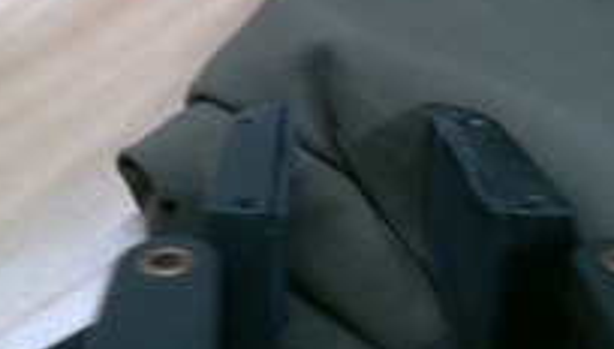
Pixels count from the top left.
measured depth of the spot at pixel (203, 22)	158 mm
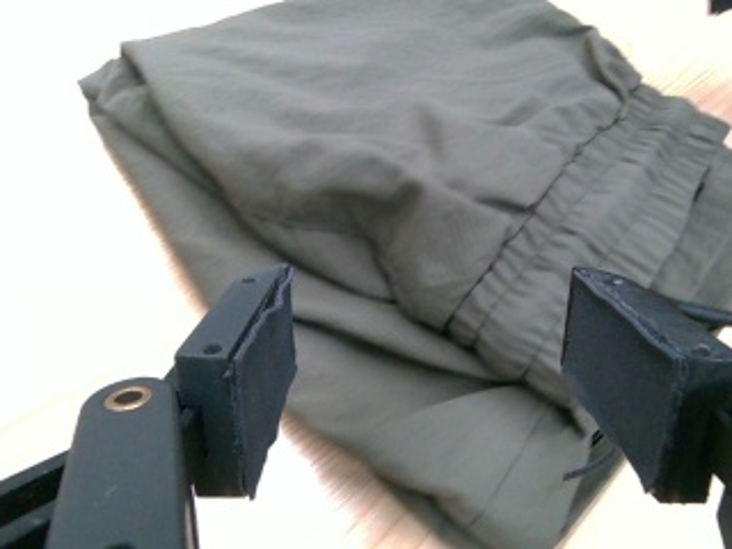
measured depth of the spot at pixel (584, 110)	257 mm
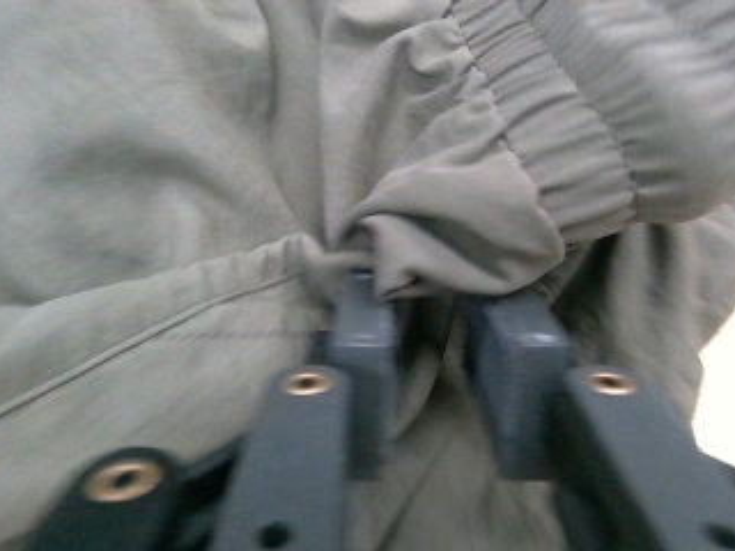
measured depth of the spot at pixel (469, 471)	114 mm
